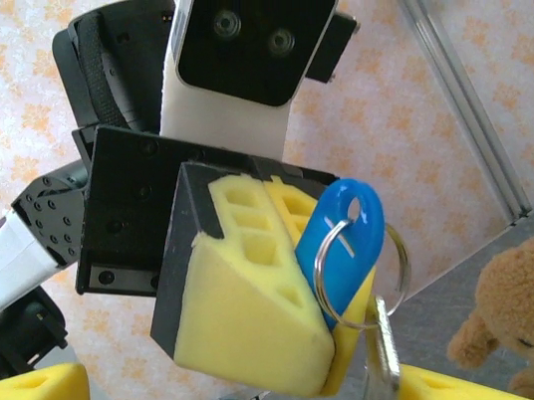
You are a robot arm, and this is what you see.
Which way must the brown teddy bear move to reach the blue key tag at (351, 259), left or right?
left
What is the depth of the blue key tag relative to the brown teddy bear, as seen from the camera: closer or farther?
closer
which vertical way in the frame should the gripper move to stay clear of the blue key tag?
down
